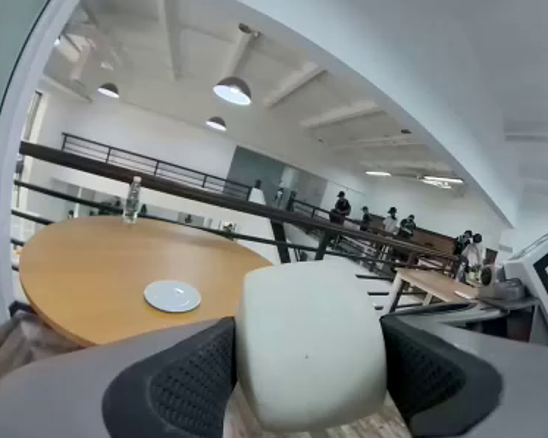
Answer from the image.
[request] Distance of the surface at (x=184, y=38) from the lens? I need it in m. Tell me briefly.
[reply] The depth is 3.84 meters.
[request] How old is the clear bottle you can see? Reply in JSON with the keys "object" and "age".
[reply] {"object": "clear bottle", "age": "cannot tell from the photo"}
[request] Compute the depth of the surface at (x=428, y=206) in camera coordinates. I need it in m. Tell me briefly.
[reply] Roughly 5.41 meters.
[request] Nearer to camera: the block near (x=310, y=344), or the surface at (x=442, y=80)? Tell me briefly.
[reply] The block near (x=310, y=344) sits closer.
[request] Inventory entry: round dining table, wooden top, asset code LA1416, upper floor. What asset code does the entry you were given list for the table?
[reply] LA1416
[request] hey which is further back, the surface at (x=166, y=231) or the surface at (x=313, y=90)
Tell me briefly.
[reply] the surface at (x=313, y=90)
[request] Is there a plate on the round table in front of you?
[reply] Yes, there is a plate on the round table.
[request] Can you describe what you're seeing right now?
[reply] I see a pale object between the dark gripper fingers, a round wooden table with a white plate and a clear bottle, and a large white hall with railings, hanging lamps and several people in the background.
